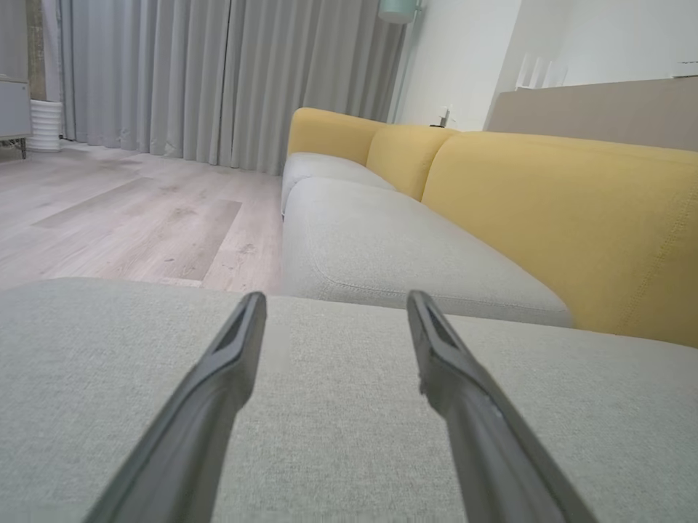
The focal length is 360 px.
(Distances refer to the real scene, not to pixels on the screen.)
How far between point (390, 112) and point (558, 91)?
2404 mm

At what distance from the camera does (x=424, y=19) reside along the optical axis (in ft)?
9.755

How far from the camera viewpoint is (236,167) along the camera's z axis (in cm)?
356.3

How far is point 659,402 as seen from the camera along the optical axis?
354 mm

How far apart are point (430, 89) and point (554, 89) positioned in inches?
54.49

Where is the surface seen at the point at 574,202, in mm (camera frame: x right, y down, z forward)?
(521, -137, 834)

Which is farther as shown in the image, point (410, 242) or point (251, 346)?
point (410, 242)

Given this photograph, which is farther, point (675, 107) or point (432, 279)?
point (675, 107)

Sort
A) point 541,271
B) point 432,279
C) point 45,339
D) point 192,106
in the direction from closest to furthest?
1. point 45,339
2. point 432,279
3. point 541,271
4. point 192,106

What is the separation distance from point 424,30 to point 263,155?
1.796m

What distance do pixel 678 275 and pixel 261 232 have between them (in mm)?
1606

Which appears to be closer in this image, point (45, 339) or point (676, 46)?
point (45, 339)

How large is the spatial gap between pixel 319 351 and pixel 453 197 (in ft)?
3.982

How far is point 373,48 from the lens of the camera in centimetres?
342.5

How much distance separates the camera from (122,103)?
317.1cm

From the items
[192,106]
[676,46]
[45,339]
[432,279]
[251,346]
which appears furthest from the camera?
[192,106]

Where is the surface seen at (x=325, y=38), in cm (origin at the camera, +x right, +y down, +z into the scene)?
(-22.0, -205.6, 331.0)

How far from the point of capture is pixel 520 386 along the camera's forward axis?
13.05 inches

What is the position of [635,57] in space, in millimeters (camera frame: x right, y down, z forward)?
(1102, -788, 1379)

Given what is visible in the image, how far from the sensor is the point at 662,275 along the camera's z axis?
65.3 cm

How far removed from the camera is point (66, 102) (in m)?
3.071

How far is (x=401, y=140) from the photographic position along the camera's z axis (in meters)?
2.084

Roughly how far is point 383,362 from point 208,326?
17.1cm
